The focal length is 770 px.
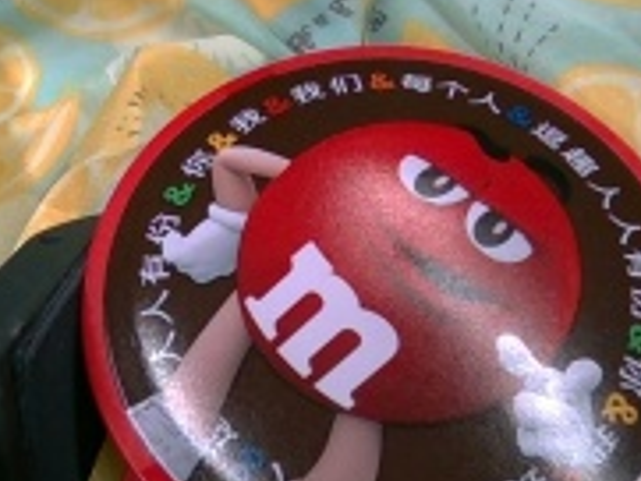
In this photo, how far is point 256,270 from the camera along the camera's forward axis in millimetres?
85

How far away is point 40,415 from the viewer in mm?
75

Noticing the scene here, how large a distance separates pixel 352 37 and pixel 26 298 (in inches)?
3.52

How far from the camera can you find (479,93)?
0.320 ft

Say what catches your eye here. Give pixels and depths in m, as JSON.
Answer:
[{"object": "round red candy tin", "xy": [391, 348], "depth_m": 0.081}]

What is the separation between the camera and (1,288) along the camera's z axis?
0.083 meters

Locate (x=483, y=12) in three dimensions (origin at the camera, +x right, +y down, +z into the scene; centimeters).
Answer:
(2.8, -3.9, 13.1)

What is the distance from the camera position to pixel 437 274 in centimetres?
8.5

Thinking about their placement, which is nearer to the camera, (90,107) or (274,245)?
(274,245)

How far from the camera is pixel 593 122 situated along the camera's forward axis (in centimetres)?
9.6

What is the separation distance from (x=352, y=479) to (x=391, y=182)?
0.034 meters

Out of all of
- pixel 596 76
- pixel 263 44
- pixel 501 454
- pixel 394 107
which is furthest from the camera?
pixel 263 44

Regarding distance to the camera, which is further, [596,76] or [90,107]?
[90,107]

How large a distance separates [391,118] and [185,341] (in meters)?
0.037

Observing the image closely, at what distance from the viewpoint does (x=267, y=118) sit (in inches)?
3.78

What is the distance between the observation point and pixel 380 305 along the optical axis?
8.3 centimetres

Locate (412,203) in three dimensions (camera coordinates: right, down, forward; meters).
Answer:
(0.011, -0.004, 0.089)
